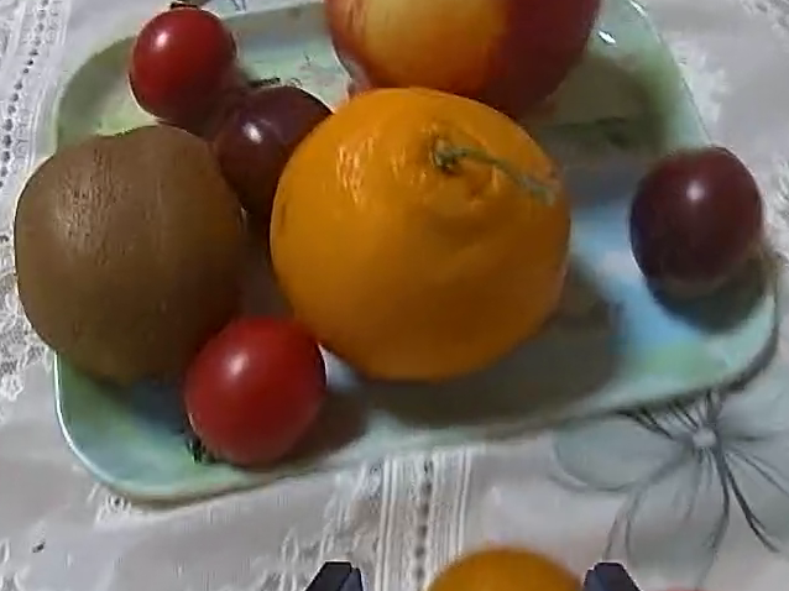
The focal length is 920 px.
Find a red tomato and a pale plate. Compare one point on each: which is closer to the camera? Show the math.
Red tomato: pixel (252, 392), depth ~ 20.1 cm
Pale plate: pixel (616, 348), depth ~ 24.1 cm
Comparison: 20.1 < 24.1
Answer: red tomato
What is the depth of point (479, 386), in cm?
22.9
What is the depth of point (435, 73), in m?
0.215
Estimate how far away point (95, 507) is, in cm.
20.6
